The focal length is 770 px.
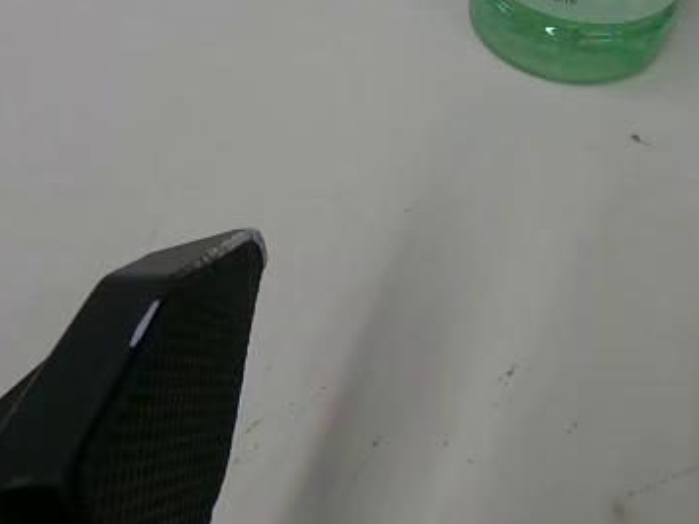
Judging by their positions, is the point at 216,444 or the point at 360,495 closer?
the point at 216,444

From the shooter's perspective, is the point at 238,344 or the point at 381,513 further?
the point at 381,513

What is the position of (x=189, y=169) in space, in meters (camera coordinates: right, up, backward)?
(-0.037, 0.022, -0.187)

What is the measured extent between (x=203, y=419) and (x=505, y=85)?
146 millimetres

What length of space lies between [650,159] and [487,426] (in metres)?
0.084

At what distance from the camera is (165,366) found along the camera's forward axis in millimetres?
75

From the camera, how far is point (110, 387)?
6.7 cm

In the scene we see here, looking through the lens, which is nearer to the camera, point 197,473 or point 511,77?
point 197,473

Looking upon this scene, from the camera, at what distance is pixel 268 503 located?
14.3 cm

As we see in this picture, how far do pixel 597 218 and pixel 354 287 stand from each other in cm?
6.0

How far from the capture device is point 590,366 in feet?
0.511

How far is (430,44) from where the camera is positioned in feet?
0.698

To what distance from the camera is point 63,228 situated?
0.583ft

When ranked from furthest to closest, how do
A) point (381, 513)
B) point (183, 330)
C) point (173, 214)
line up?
point (173, 214), point (381, 513), point (183, 330)

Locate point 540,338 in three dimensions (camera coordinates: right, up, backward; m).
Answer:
(0.040, -0.016, -0.160)

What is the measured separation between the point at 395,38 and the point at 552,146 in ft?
0.186

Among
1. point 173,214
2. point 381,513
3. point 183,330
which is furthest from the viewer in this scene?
point 173,214

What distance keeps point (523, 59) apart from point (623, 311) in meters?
0.080

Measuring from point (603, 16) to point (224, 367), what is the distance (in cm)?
15.1

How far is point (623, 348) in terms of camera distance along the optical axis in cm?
15.7

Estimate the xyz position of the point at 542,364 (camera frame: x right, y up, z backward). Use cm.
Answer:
(4.0, -2.1, -15.7)

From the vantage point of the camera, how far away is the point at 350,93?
7.95 inches

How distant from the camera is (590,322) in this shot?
16.1 centimetres
